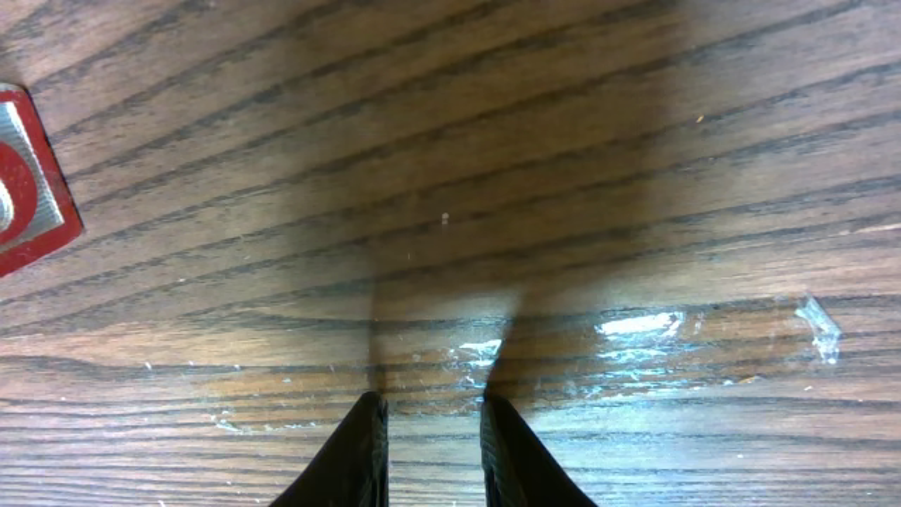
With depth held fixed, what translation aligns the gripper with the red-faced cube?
left: 7.6 cm, up: 4.2 cm
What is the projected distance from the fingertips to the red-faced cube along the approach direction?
about 0.7 cm
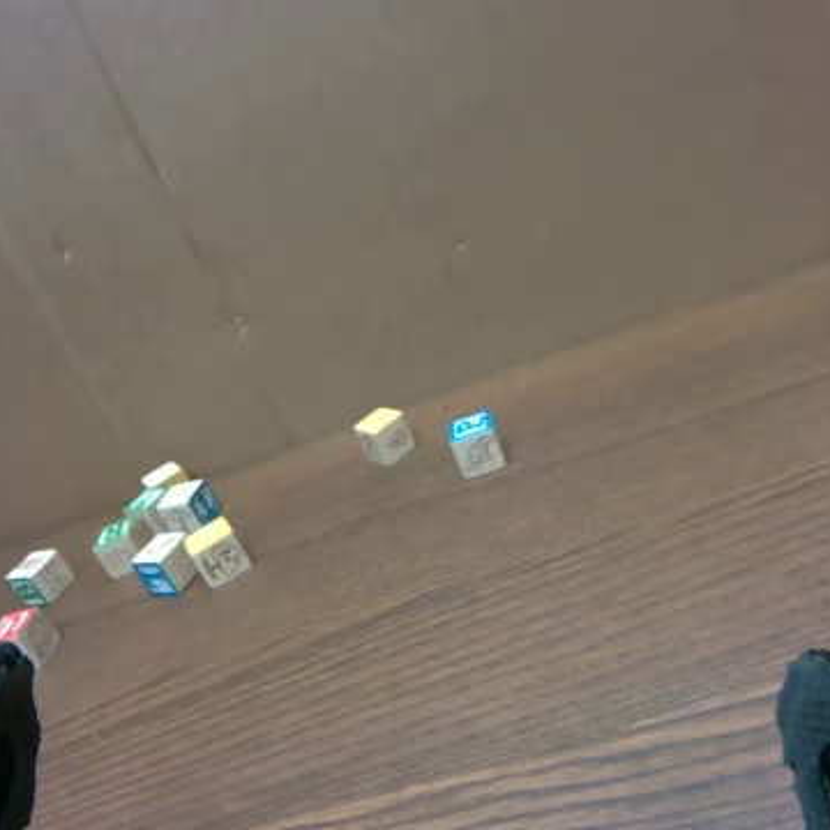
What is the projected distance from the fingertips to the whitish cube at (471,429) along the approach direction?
about 37.2 cm
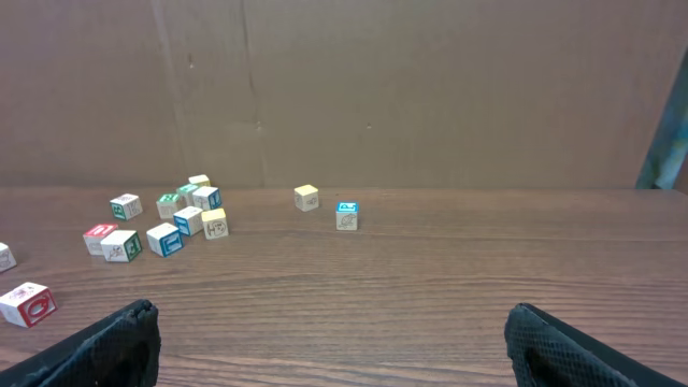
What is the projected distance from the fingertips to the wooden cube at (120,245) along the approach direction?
about 29.4 cm
